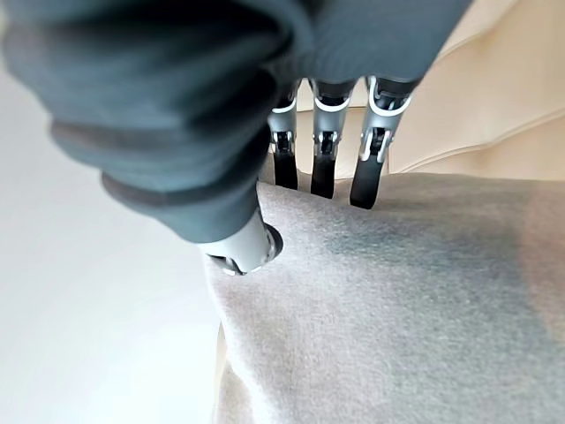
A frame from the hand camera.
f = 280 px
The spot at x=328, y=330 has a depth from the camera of 12.0 cm.
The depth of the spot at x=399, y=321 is 11.4 cm.
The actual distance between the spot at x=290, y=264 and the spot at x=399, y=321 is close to 5.0 cm.
